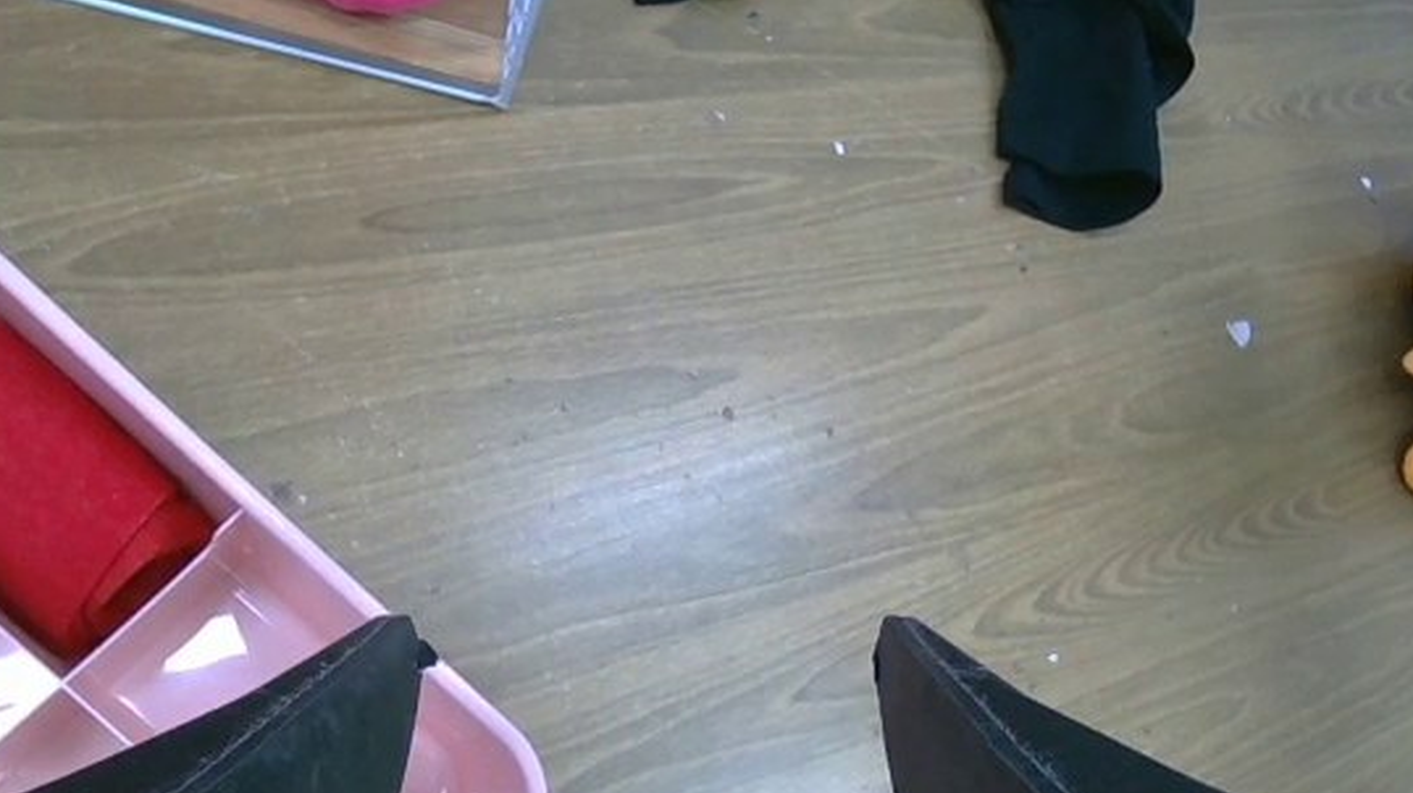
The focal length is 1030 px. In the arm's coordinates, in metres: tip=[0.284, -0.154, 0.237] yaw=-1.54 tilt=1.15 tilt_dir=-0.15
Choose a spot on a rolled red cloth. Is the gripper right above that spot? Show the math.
Rolled red cloth: at (24, 487)
Going straight down, the gripper lands at: (474, 698)
Offset right in the image ≈ -0.115 m
Offset up in the image ≈ 0.054 m
Image right, in the arm's axes = (cos(yaw), sin(yaw)) = (cos(-1.54), sin(-1.54)) = (0.031, -1.000)
Image up, in the arm's axes = (-sin(yaw), cos(yaw)) = (1.000, 0.031)
Move = offset right × image right + offset up × image up = -0.115 × (0.031, -1.000) + 0.054 × (1.000, 0.031) = (0.050, 0.117) m
New position = tip + move = (0.284, -0.154) + (0.050, 0.117) = (0.334, -0.037) m
Distance to move = √(0.050² + 0.117²) = 0.127 m
Lined up (within 0.02 m)? 0.127 ≥ 0.02, so no
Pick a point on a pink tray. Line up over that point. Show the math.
Pink tray: at (474, 775)
Going straight down, the gripper lands at: (474, 698)
Offset right in the image ≈ 0.009 m
Offset up in the image ≈ -0.019 m
Image right, in the arm's axes = (cos(yaw), sin(yaw)) = (cos(-1.54), sin(-1.54)) = (0.031, -1.000)
Image up, in the arm's axes = (-sin(yaw), cos(yaw)) = (1.000, 0.031)
Move = offset right × image right + offset up × image up = 0.009 × (0.031, -1.000) + (-0.019) × (1.000, 0.031) = (-0.019, -0.010) m
New position = tip + move = (0.284, -0.154) + (-0.019, -0.010) = (0.265, -0.164) m
Distance to move = √((-0.019)² + (-0.010)²) = 0.021 m
Lined up already (within 0.02 m)? 0.021 ≥ 0.02, so no
